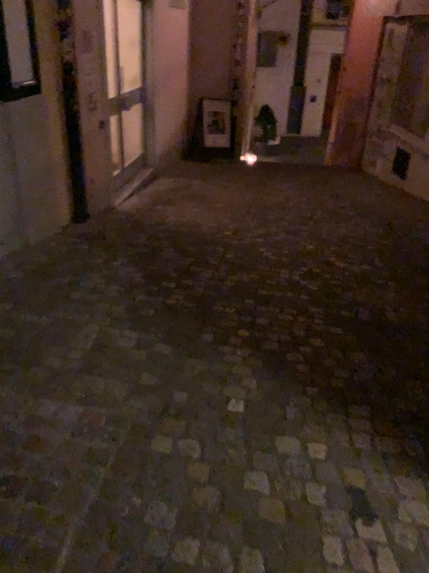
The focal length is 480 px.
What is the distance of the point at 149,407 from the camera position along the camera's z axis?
6.61ft

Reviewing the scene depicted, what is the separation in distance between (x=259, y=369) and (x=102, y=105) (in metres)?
3.37

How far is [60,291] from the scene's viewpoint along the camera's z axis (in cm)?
299

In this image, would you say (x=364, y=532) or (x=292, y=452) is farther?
(x=292, y=452)

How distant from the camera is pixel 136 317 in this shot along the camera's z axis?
108 inches

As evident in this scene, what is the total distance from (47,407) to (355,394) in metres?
1.37

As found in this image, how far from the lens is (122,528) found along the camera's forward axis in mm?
1448

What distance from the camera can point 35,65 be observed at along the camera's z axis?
3645 mm

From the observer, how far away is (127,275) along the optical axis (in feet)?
11.0

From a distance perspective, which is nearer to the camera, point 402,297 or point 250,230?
point 402,297

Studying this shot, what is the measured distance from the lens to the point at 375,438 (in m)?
1.93

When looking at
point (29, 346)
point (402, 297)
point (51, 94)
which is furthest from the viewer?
point (51, 94)

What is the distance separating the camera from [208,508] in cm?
154

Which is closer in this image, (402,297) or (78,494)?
(78,494)

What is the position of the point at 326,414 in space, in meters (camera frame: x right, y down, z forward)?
(0.49, 0.58, 2.07)

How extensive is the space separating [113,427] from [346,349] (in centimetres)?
137

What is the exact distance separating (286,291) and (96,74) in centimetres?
275

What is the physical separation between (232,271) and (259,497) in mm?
2233

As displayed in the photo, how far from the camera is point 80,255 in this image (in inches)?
145

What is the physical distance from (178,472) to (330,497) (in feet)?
1.73

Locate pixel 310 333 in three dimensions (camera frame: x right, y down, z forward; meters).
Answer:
(0.57, 0.31, 2.80)

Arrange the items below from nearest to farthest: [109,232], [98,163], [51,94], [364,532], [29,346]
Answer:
[364,532]
[29,346]
[51,94]
[109,232]
[98,163]

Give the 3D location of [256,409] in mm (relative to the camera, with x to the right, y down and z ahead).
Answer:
(187, 556, 2053)
